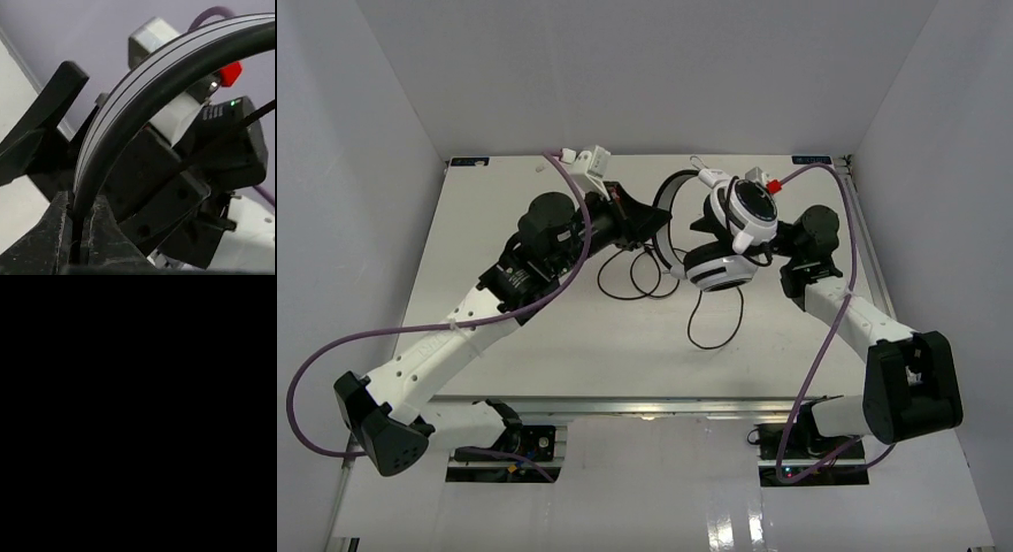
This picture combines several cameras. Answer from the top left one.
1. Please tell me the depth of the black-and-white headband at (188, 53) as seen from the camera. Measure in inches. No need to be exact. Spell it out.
five inches
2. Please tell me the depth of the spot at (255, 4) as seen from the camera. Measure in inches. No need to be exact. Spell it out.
twenty-five inches
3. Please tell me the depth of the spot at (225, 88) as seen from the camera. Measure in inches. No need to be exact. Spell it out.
twenty-seven inches
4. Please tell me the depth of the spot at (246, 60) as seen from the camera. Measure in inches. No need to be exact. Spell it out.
twenty-six inches
